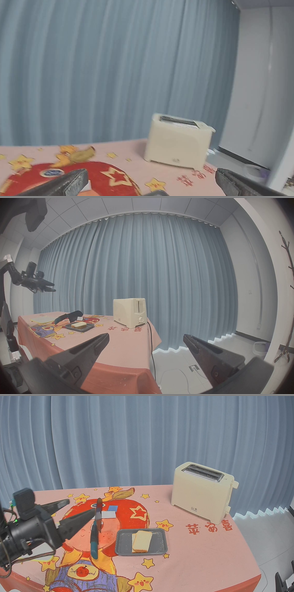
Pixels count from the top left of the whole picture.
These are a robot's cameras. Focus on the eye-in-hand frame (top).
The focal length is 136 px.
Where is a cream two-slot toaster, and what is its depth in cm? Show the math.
Pixel: (178, 141)
Opposite edges: (148, 136), (209, 148)
Size in the image = sqrt((209 - 148)^2 + (148 - 136)^2) = 62 px
Physical size ≈ 22.1 cm
Distance = focal length * physical size / size in the image = 136 * 22.1 / 62 = 48.5 cm
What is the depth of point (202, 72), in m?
1.60
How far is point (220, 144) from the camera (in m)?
2.38
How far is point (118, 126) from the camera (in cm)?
115.5
